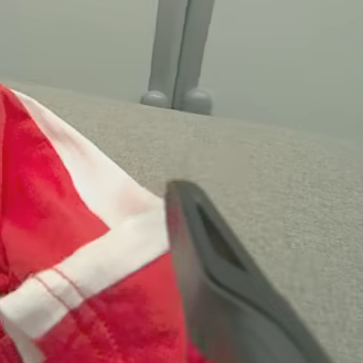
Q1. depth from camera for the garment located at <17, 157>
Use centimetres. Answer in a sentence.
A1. The depth is 21.1 cm.

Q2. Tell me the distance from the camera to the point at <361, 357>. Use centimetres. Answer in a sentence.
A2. It's about 24.8 cm away.

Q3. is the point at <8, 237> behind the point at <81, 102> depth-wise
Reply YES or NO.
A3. NO

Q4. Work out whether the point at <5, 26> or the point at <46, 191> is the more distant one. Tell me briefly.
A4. The point at <5, 26>, I'd say.

